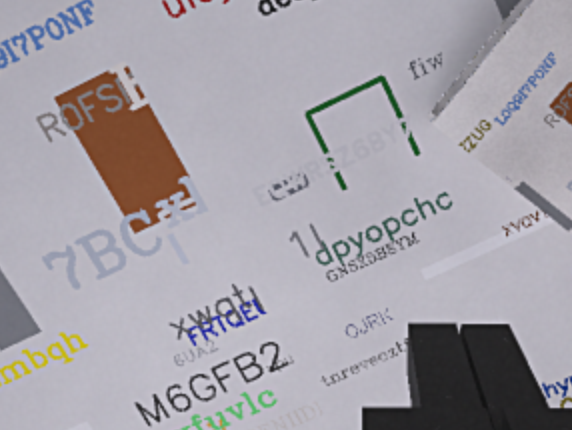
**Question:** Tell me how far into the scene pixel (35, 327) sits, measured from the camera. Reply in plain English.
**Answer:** 7.5 inches or so.

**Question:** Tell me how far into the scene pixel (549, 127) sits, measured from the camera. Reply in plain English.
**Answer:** 5.8 inches or so.

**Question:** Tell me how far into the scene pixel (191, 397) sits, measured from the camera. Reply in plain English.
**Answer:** 7.6 inches or so.

